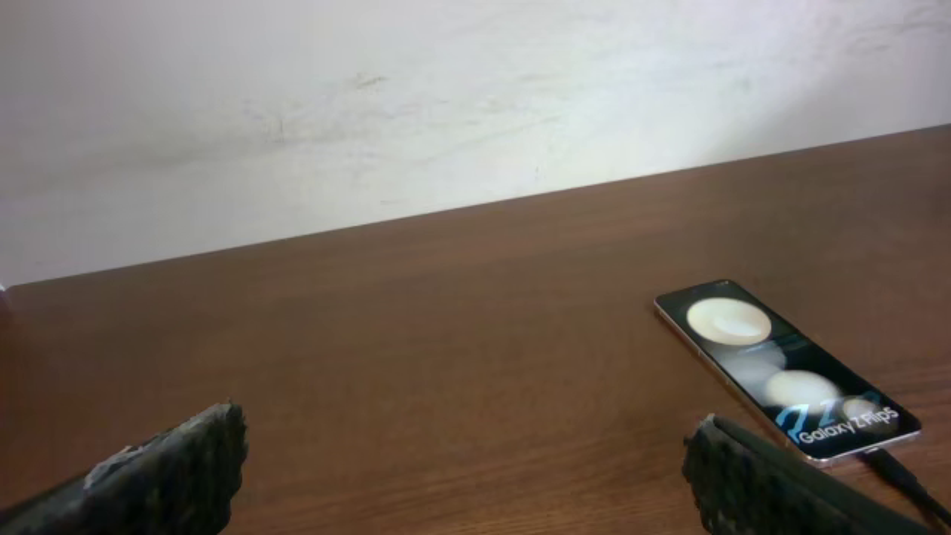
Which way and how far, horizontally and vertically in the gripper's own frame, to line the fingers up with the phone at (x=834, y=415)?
Right by 20.7 centimetres, down by 12.5 centimetres
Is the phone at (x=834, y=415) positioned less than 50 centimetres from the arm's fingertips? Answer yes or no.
Yes
